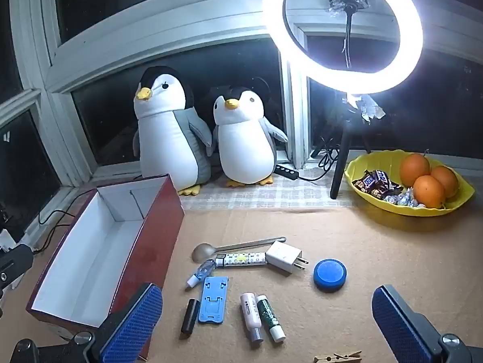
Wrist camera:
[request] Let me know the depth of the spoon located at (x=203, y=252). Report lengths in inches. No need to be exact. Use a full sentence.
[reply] Relative to the camera, the spoon located at (x=203, y=252) sits at a depth of 17 inches.
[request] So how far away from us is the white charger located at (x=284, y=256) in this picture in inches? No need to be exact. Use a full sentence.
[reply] The camera is separated from the white charger located at (x=284, y=256) by 15 inches.
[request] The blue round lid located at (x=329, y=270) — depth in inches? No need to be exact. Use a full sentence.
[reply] From the viewpoint of this photo, the blue round lid located at (x=329, y=270) is 14 inches away.
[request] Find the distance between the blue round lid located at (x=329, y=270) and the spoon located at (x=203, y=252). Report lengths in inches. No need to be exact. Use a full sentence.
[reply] The straight-line distance between the blue round lid located at (x=329, y=270) and the spoon located at (x=203, y=252) is 8 inches.
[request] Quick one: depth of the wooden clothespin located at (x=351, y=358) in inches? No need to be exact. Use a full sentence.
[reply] As far as I can tell, the wooden clothespin located at (x=351, y=358) is 10 inches from the camera.
